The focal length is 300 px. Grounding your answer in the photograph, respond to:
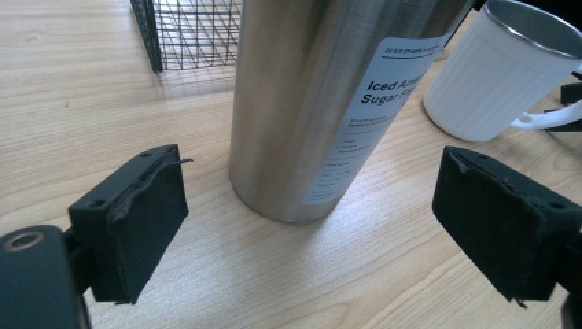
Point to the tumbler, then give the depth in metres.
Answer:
[330, 103], 0.118 metres

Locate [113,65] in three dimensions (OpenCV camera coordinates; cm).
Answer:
(-15.1, -8.5, 25.3)

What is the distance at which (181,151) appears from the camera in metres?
0.214

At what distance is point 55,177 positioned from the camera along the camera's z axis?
0.601 feet

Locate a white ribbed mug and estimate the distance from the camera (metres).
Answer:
[500,76], 0.237 metres

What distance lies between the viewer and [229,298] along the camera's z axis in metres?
0.163

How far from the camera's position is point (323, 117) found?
0.406 feet

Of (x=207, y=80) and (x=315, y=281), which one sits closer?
(x=315, y=281)

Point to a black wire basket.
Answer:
[195,32]

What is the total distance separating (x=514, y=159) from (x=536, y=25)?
0.121 meters

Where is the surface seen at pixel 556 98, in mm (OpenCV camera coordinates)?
(349, -86, 386)

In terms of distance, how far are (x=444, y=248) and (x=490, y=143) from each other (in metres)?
0.150

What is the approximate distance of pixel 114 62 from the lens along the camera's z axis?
25.5 cm

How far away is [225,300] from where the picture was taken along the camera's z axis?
162mm

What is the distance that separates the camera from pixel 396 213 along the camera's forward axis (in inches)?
8.66

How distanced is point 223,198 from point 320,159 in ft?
0.274

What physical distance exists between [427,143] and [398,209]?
88mm

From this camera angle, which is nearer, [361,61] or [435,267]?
[361,61]

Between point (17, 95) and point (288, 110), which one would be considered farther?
point (17, 95)

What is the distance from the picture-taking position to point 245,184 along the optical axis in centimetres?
18.5
